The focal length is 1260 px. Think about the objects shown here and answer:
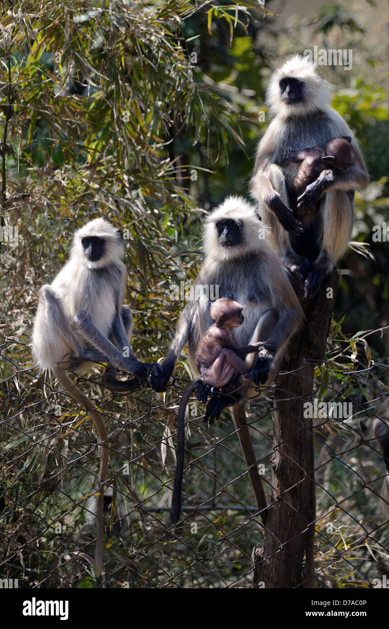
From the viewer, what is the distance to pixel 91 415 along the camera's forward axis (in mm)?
6141

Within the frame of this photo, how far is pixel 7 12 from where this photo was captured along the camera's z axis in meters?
8.13

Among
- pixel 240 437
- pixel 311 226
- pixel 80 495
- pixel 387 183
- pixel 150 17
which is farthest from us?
pixel 387 183

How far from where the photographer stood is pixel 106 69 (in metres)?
8.84

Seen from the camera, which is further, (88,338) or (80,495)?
(80,495)

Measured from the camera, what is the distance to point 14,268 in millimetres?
9086

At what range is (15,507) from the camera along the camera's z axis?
770cm

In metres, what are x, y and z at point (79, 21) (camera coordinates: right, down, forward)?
(-0.79, -2.01, 8.67)

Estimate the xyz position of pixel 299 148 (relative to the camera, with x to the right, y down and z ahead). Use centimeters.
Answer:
(65, -103, 784)

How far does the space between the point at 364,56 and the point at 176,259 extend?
53.3 feet

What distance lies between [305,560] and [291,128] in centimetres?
312

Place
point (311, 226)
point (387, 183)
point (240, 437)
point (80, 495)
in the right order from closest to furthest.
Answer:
1. point (240, 437)
2. point (311, 226)
3. point (80, 495)
4. point (387, 183)

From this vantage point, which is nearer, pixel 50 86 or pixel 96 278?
pixel 96 278

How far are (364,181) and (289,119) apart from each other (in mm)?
896

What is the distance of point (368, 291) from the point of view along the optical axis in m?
16.3

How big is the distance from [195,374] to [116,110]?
8.30 ft

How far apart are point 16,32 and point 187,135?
7397 mm

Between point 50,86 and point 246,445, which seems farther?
point 50,86

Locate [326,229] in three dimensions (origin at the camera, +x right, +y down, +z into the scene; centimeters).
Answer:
(75, -49, 723)

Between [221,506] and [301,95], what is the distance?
3197mm

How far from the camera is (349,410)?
17.6 feet

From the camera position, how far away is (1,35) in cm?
833

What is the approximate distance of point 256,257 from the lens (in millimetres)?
6543
